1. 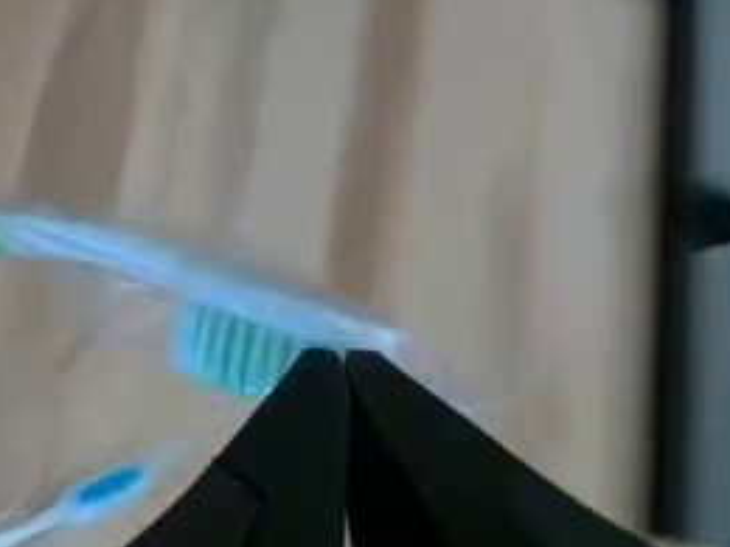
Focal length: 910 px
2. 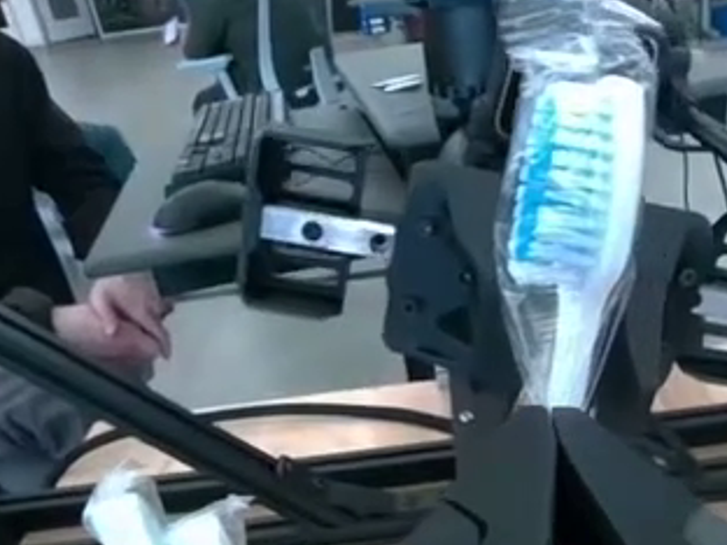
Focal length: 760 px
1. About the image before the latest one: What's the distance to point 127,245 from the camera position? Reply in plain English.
The camera is 12.5 inches from point 127,245.
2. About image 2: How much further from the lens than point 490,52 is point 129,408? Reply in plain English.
I'd say 6.0 inches.
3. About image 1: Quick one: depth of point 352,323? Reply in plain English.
Depth: 15.1 inches.
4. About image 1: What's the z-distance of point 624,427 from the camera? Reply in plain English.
Maybe 19.7 inches.
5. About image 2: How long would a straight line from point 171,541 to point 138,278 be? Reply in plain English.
Just about 24.7 inches.
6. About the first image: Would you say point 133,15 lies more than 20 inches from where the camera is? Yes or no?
no
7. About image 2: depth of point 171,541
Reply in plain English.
Around 10.0 inches.
